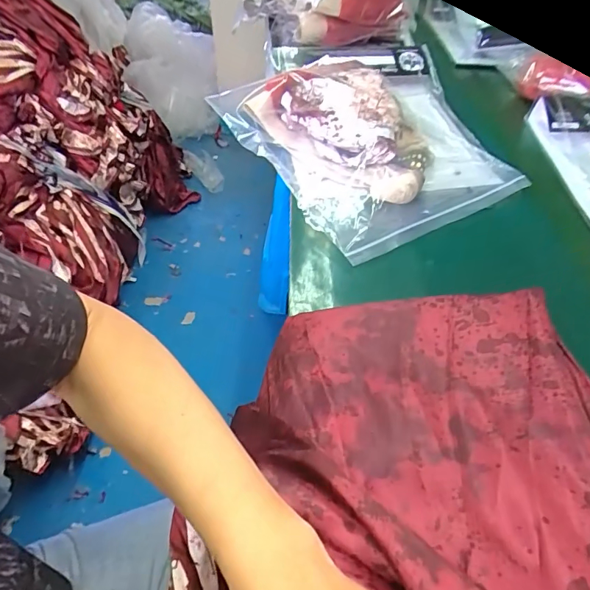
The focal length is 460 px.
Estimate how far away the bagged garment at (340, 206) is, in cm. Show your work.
Edges: (207, 98), (527, 185)
Actual span: about 48.8 cm
Span in pixels = sqrt((527 - 207)^2 + (185 - 98)^2) = 332 px
Depth = focal length * actual span / span in pixels = 460 * 48.8 / 332 = 67.6 cm
